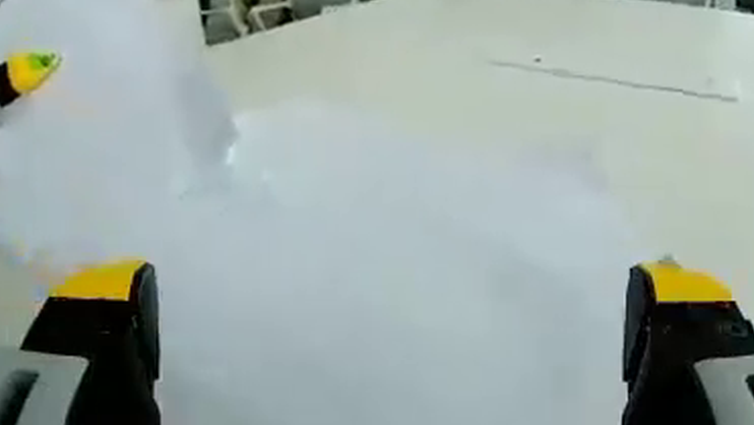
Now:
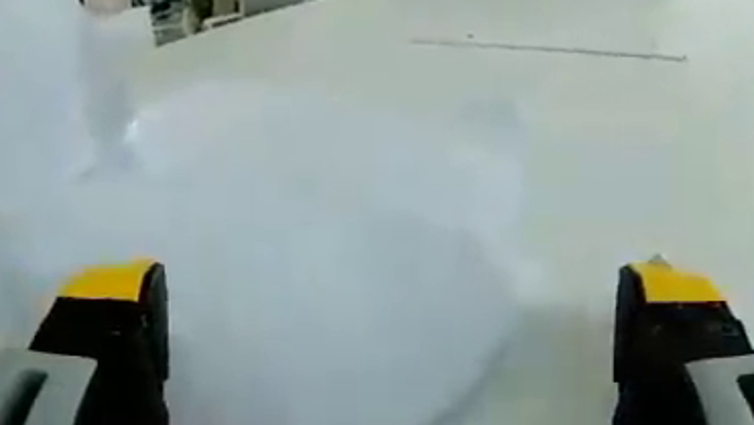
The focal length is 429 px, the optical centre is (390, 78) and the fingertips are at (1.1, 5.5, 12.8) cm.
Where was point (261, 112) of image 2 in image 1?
[346, 135]
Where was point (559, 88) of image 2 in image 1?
[621, 124]
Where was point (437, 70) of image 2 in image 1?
[508, 97]
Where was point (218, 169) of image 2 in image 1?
[318, 198]
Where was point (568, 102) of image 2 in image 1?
[629, 140]
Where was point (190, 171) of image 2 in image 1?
[289, 199]
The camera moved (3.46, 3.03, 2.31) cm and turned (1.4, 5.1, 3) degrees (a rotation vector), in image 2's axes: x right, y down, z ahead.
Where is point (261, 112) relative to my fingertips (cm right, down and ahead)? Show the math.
Same point in image 1: (346, 135)
Lens distortion: too large to triangulate
Depth by eye ≈ 32.5 cm
Right of the camera ≈ -10.2 cm
Down from the camera ≈ 2.7 cm
From the fingertips = (right, down, depth) − fingertips = (-10.2, 2.7, 32.5) − (1.1, 5.5, 12.8) = (-11.3, -2.8, 19.7) cm
Between the fingers? no
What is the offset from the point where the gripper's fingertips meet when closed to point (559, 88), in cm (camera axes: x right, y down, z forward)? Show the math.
Same point in image 1: (621, 124)
Lens distortion: too large to triangulate
Depth by eye ≈ 30.9 cm
Right of the camera ≈ 12.9 cm
Down from the camera ≈ 0.7 cm
From the fingertips = (right, down, depth) − fingertips = (12.9, 0.7, 30.9) − (1.1, 5.5, 12.8) = (11.8, -4.8, 18.1) cm
Between the fingers? no
